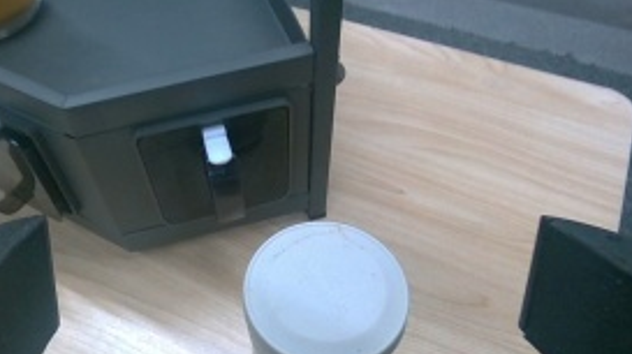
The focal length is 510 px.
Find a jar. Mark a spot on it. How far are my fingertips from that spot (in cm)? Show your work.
Where the fingertips would meet: pixel (282, 229), depth: about 11.2 cm
Jar: pixel (325, 338), depth: about 20.9 cm
Ahead = object depth - fingertip depth = 20.9 - 11.2 = 9.7 cm
Right of the fingertips: about 2.5 cm
Down from the fingertips: about 5.1 cm
Total distance = sqrt(ahead^2 + right^2 + down^2) = sqrt(9.7^2 + 2.5^2 + 5.1^2) = 11.2 cm
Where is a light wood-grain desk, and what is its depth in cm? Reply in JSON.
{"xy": [471, 165], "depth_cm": 46.1}
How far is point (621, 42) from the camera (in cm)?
152.3
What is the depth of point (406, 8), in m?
1.71
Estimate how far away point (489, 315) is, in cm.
37.0
